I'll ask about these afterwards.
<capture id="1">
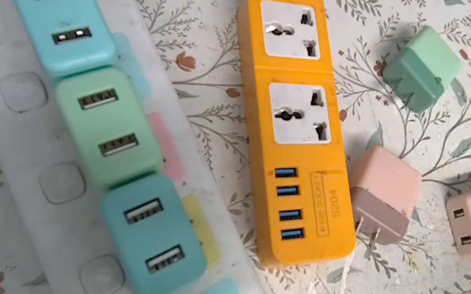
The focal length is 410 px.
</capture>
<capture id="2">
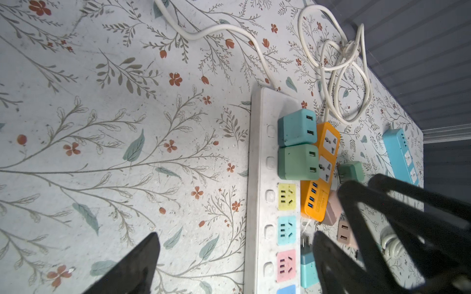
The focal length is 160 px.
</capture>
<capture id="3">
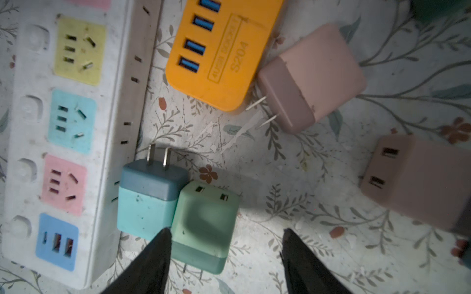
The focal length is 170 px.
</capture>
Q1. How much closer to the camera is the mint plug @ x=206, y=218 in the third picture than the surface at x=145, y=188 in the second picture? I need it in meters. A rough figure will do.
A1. 0.07

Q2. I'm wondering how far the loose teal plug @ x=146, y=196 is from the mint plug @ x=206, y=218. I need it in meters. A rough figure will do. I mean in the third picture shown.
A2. 0.04

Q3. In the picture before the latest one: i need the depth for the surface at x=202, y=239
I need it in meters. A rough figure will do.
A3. 0.20

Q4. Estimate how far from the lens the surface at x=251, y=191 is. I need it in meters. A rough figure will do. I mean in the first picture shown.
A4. 0.25

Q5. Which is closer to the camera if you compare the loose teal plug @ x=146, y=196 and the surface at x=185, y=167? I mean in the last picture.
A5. loose teal plug @ x=146, y=196

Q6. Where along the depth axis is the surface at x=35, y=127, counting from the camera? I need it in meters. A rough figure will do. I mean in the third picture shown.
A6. 0.11

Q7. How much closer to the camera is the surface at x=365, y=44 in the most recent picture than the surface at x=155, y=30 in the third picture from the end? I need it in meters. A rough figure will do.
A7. 0.16

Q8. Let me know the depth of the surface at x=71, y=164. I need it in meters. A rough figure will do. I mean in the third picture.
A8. 0.11

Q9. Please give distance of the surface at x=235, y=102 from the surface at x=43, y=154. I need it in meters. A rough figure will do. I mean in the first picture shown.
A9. 0.10

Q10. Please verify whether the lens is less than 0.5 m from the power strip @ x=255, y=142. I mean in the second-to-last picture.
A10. Yes.

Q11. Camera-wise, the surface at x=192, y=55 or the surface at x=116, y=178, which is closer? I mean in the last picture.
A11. surface at x=192, y=55

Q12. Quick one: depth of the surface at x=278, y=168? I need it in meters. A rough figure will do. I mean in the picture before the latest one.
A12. 0.23

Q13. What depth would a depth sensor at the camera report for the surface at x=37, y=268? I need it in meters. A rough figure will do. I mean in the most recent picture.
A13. 0.13

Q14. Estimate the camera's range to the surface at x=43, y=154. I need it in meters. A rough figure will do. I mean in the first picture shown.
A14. 0.21

